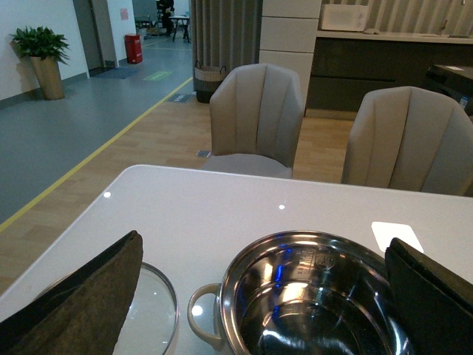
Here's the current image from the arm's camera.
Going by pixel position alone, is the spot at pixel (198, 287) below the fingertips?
Yes.

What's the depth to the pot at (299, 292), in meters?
0.426 metres.

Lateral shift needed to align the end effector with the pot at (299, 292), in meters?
Right 0.084 metres.

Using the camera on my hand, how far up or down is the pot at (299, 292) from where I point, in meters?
Down 0.282 metres.

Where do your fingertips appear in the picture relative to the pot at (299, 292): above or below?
Above.

